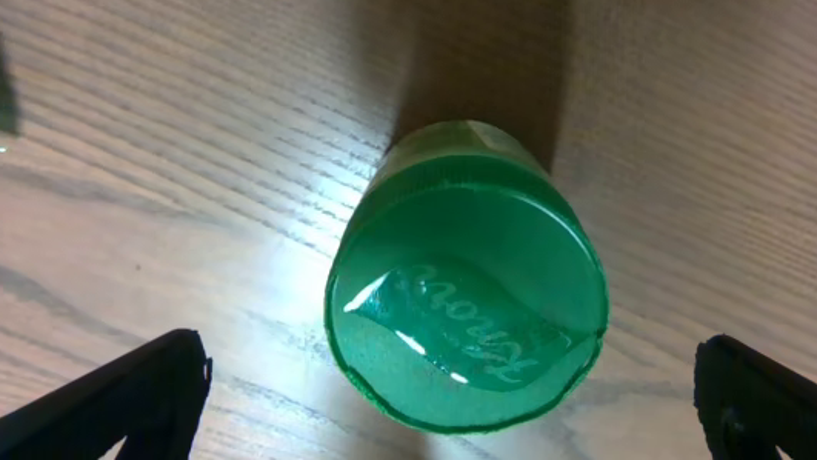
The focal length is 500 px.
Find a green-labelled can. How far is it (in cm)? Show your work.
Location: (468, 303)
Opposite edges: (357, 385), (561, 195)
Apparent size = sqrt((561 - 357)**2 + (385 - 195)**2) = 279 px
Physical size ~ 6.3 cm
Depth = focal length * physical size / apparent size = 500 * 6.3 / 279 = 11.3 cm
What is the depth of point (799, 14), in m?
0.176
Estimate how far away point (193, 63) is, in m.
0.178
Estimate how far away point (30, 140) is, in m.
0.185
